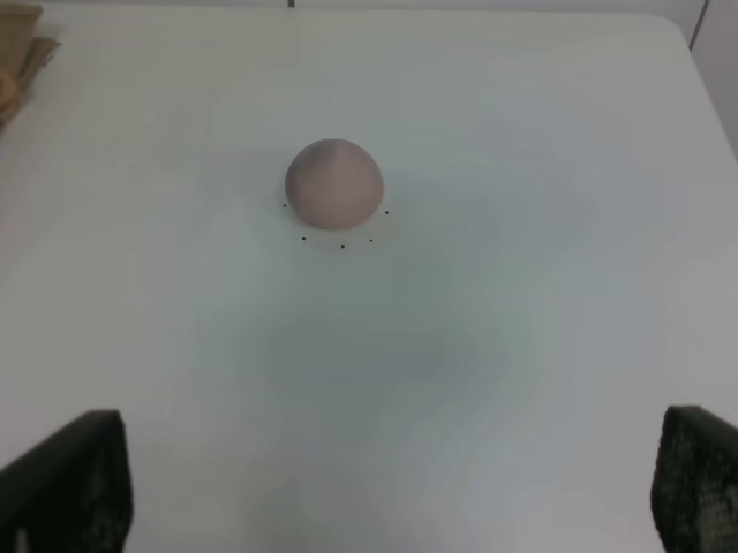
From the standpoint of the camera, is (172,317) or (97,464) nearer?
(97,464)

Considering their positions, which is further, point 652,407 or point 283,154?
point 283,154

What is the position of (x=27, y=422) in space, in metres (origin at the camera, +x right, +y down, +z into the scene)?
(-0.196, 0.083, 0.404)

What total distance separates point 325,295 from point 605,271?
0.648 feet

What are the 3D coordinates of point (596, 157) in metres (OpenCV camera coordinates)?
(0.183, -0.098, 0.576)

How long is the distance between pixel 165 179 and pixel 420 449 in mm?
288

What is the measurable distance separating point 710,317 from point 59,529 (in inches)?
18.08

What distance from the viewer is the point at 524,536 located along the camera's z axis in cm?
37.4

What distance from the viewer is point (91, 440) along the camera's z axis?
0.365 ft

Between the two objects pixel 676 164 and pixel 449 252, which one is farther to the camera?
pixel 676 164

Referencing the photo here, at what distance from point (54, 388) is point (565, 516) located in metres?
0.300

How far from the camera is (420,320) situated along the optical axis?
0.461 m

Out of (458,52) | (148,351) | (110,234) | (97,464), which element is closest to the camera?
(97,464)

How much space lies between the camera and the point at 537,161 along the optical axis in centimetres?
56.9

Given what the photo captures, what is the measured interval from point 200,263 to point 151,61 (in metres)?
0.250

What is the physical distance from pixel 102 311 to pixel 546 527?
0.300 m

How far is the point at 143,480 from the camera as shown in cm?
38.5

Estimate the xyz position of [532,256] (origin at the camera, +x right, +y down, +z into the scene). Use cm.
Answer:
(11.5, -1.5, 50.2)

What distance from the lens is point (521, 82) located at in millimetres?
639

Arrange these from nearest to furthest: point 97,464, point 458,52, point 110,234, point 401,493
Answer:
1. point 97,464
2. point 401,493
3. point 110,234
4. point 458,52

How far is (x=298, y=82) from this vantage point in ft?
2.050

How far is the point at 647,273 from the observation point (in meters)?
0.496

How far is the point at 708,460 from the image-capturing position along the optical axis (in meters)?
0.113
